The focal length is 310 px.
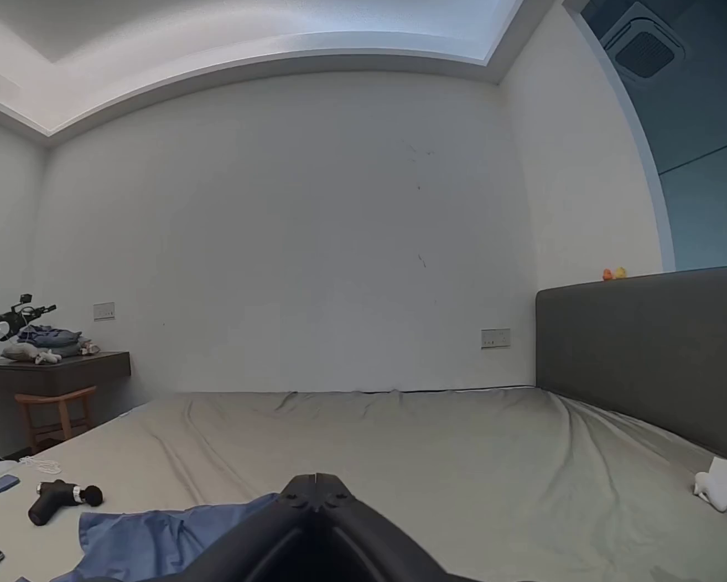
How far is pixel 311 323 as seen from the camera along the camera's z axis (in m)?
1.492

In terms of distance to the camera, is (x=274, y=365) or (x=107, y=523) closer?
(x=107, y=523)

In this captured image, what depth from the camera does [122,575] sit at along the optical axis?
0.707ft

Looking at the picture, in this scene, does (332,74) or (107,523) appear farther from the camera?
(332,74)

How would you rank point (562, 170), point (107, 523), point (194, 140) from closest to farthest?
point (107, 523)
point (562, 170)
point (194, 140)

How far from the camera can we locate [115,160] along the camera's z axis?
148.9 cm

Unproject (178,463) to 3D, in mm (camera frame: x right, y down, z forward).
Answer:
(-473, 438, 628)

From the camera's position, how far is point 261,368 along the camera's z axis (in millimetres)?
1453

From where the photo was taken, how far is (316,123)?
159.8cm

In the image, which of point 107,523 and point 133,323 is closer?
point 107,523

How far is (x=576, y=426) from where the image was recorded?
849 mm

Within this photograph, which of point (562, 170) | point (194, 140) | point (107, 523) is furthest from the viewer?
point (194, 140)

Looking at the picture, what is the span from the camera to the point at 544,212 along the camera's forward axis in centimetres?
151.8

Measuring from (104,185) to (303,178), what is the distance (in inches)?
50.82

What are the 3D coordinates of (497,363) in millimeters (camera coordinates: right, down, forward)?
(715, 358, 1550)

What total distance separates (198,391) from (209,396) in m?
0.124

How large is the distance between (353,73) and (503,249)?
4.380 ft

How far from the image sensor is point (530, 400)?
1.213 metres

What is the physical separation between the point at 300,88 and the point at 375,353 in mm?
1570

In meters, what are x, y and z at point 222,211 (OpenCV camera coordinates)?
(-0.715, -0.440, 1.509)

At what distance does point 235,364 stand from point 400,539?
1554mm

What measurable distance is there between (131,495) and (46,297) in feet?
6.239

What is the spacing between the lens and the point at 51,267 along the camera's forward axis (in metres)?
1.381
